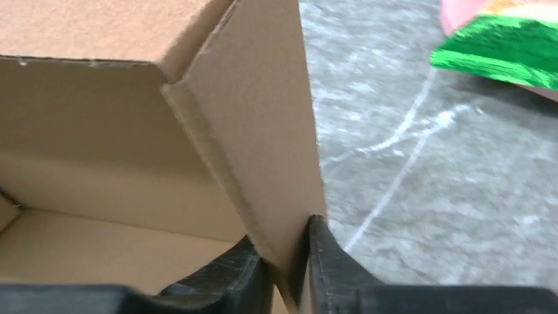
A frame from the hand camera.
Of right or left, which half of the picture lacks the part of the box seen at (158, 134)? right
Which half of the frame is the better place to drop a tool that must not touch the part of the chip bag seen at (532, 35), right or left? left
